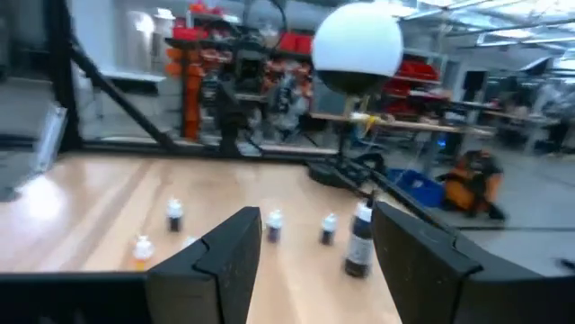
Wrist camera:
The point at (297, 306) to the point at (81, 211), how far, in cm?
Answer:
Taking depth into account, the point at (297, 306) and the point at (81, 211) are 34 cm apart.
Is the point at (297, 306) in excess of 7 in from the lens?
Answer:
Yes.
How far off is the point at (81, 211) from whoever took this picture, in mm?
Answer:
From where the picture was taken, the point at (81, 211) is about 412 mm away.
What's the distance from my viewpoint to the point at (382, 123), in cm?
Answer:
The estimated depth of the point at (382, 123) from the camera is 234 cm.
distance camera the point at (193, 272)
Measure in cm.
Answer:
Along the camera's viewing axis, the point at (193, 272) is 6 cm out.
